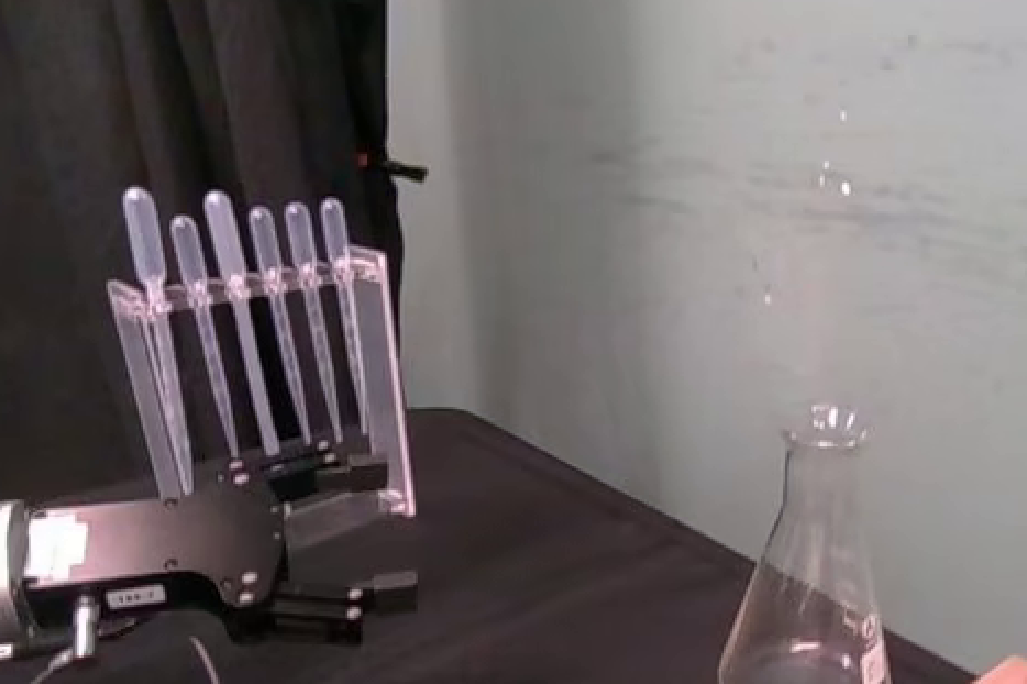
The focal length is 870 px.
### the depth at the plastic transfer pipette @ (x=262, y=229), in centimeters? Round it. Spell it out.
Fifty-two centimetres

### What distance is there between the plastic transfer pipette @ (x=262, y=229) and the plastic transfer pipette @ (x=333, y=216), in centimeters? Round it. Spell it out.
Five centimetres

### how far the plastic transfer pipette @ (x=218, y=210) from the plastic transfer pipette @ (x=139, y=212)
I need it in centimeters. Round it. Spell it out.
Five centimetres

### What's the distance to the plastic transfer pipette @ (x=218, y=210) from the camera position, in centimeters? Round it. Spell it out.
Fifty centimetres

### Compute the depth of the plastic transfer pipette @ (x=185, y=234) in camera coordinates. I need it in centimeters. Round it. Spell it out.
Forty-nine centimetres

